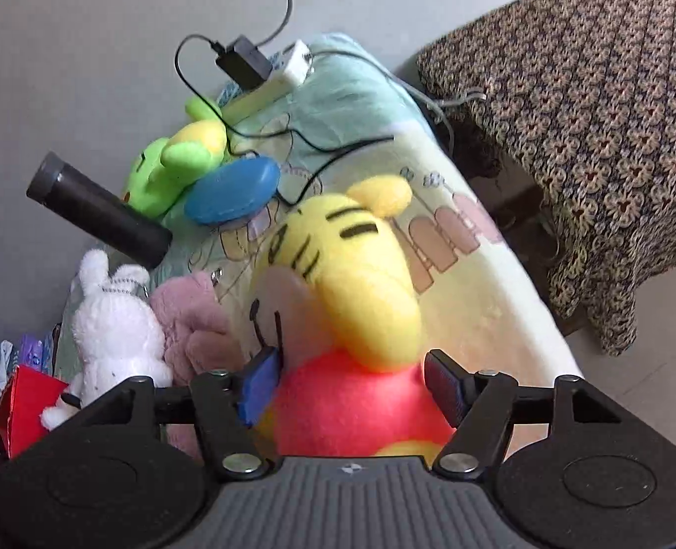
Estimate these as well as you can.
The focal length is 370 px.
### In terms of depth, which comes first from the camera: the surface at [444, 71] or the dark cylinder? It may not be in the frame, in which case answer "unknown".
The dark cylinder.

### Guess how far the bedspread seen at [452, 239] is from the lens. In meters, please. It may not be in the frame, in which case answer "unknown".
0.223 m.

